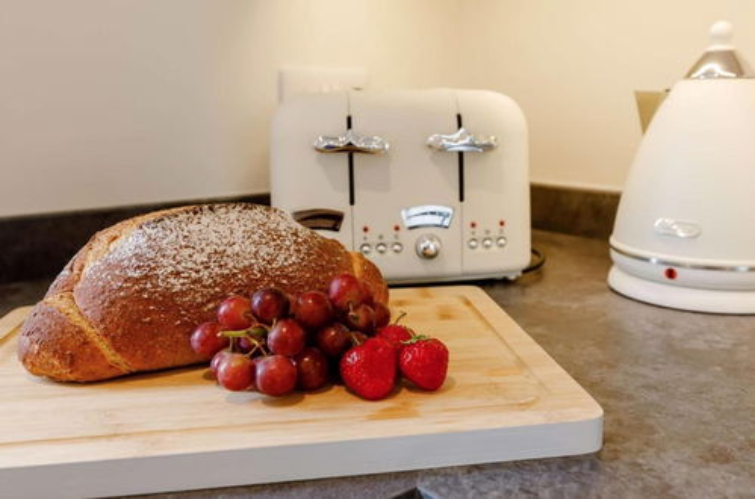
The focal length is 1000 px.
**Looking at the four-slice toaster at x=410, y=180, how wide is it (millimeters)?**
~268 millimeters

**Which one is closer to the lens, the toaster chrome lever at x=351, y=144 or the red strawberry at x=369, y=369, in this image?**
The red strawberry

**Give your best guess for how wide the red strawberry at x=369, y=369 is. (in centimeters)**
~4.0 centimeters

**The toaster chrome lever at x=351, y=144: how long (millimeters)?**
~72 millimeters

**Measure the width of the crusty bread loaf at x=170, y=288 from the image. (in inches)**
~4.7 inches

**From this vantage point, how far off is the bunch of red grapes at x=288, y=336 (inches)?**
~28.3 inches

